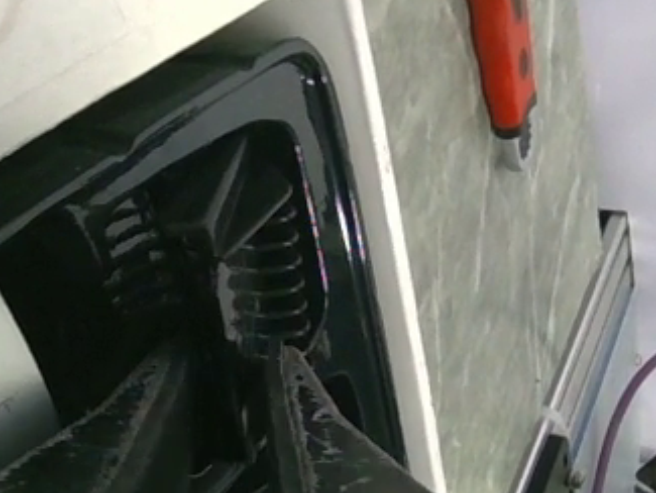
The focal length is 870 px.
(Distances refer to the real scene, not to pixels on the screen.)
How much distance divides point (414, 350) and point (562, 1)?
13.02 inches

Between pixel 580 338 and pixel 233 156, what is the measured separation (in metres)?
0.474

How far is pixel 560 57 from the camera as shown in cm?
48.6

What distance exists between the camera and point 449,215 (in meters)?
0.370

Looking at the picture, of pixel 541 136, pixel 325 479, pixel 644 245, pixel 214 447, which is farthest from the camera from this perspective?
pixel 644 245

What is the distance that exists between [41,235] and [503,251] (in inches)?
13.38

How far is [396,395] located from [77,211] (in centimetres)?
10.9

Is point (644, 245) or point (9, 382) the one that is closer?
point (9, 382)

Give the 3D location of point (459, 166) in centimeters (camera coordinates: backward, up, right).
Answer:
(-37.6, 3.4, 5.5)

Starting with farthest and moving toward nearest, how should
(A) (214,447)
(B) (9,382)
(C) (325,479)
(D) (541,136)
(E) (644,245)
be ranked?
(E) (644,245)
(D) (541,136)
(A) (214,447)
(B) (9,382)
(C) (325,479)

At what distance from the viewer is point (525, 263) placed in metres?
0.466

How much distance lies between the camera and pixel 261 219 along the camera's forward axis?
0.150m

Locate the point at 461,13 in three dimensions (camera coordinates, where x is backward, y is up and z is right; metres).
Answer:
(-0.363, 0.095, 0.054)

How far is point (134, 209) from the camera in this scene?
128 mm

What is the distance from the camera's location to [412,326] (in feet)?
0.664

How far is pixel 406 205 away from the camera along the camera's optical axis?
0.335 meters

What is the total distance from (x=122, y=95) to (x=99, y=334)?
0.118 feet

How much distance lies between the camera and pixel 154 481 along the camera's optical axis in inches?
3.51

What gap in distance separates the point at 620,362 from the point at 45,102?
2.067 ft

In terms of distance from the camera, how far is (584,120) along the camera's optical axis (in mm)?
536

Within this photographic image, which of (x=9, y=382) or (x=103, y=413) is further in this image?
(x=9, y=382)

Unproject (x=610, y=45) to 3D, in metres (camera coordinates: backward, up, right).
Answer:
(-0.561, 0.126, 0.176)

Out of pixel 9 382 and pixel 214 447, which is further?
pixel 214 447
